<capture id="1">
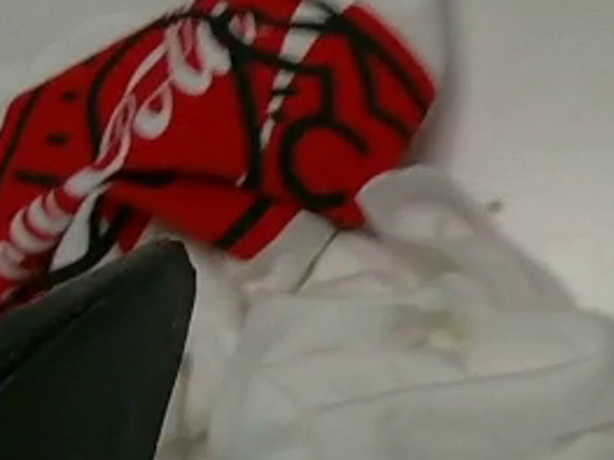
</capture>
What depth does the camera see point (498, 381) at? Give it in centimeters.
29.2
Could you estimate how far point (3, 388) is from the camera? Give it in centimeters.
9.8
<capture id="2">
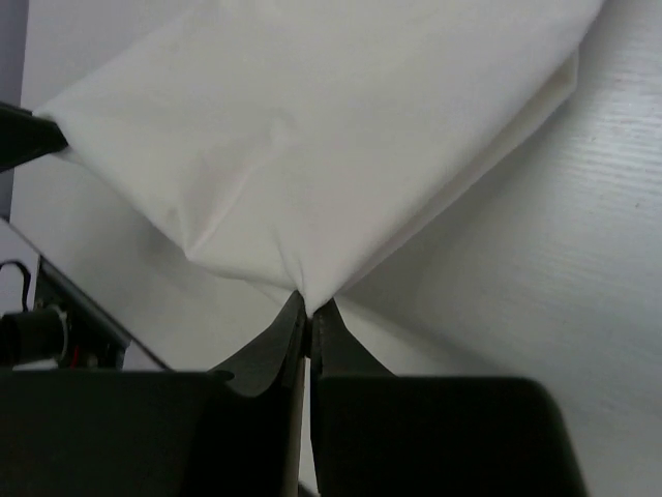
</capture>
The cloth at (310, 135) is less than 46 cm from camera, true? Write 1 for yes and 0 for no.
1
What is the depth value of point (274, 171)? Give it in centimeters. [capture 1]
37.3
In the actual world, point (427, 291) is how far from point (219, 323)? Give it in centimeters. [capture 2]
18.8
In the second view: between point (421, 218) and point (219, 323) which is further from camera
point (219, 323)
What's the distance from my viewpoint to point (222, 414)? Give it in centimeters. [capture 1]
36.1
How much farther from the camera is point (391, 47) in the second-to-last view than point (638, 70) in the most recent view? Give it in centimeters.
22.3
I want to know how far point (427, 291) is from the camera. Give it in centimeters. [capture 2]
23.7
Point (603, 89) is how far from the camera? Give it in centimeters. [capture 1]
40.6
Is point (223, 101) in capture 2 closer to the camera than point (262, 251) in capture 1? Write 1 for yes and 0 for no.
1
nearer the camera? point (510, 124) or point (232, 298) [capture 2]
point (510, 124)
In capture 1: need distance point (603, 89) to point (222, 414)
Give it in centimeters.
21.8
